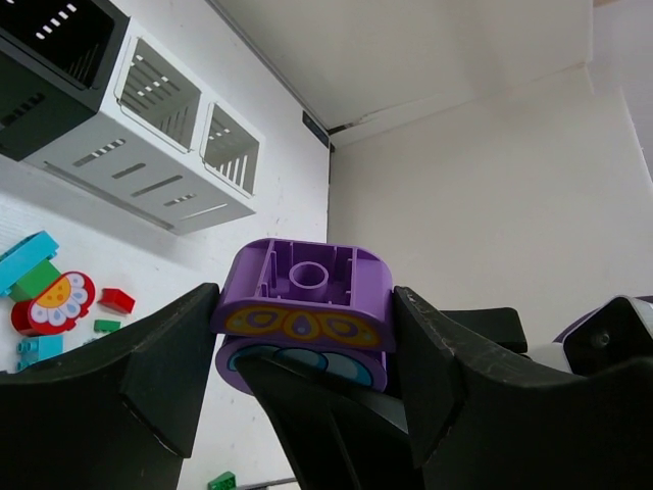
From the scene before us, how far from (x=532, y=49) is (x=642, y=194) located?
325 millimetres

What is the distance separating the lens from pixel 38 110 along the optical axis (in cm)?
30.3

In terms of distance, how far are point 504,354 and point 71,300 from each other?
1.248 feet

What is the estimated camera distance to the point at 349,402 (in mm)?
135

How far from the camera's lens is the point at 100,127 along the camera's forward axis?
1.056 ft

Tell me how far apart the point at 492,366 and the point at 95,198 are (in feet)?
1.478

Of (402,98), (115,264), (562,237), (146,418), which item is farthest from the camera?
(402,98)

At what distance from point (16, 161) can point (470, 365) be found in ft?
1.431

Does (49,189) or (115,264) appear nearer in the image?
(49,189)

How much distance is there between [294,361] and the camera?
13.9 cm

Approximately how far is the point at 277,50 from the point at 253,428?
0.670m

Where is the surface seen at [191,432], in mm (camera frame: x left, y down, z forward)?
(38, 54, 118)

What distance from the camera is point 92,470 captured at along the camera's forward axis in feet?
0.232

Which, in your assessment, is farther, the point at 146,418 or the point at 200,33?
the point at 200,33

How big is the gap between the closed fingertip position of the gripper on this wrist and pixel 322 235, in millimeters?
693

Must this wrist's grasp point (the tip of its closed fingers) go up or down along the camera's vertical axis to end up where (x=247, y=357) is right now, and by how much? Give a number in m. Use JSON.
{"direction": "down", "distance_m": 0.021}

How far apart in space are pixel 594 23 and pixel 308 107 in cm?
57.4

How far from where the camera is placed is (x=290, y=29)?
72.5 centimetres

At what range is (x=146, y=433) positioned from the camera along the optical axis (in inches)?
3.44

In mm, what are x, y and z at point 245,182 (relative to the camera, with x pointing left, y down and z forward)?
(85, -77, 463)

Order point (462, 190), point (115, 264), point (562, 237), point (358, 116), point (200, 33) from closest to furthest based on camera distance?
point (115, 264) → point (200, 33) → point (562, 237) → point (462, 190) → point (358, 116)

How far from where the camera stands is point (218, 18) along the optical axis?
66.0cm

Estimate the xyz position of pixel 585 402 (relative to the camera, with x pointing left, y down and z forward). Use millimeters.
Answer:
(-29, 17, 44)

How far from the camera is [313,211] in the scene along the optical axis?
0.822 meters

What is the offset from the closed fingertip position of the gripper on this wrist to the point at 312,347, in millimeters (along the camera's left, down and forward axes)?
(-3, 16, -15)

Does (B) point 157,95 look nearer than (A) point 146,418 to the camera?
No

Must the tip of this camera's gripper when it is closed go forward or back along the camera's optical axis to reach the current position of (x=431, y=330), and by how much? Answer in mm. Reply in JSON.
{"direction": "back", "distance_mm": 51}
